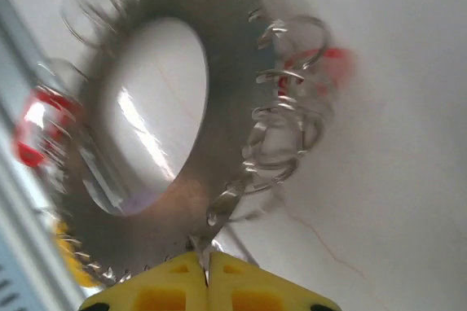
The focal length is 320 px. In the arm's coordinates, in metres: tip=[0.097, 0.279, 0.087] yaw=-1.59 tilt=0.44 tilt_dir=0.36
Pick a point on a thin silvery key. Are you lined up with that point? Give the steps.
Thin silvery key: pixel (221, 211)
Going straight down, the gripper lands at: (221, 235)
Offset right in the picture ≈ 0.000 m
Offset up in the picture ≈ 0.010 m
Picture right, in the arm's axes = (cos(yaw), sin(yaw)) = (cos(-1.59), sin(-1.59)) = (-0.019, -1.000)
Picture up, in the arm's axes = (-sin(yaw), cos(yaw)) = (1.000, -0.019)
Move = offset right × picture right + offset up × picture up = 0.000 × (-0.019, -1.000) + 0.010 × (1.000, -0.019) = (0.010, 0.000) m
Target = tip + move = (0.097, 0.279) + (0.010, 0.000) = (0.107, 0.279) m
Length of the move = √(0.010² + 0.000²) = 0.010 m
Lined up (within 0.02 m)? 0.010 < 0.02, so yes
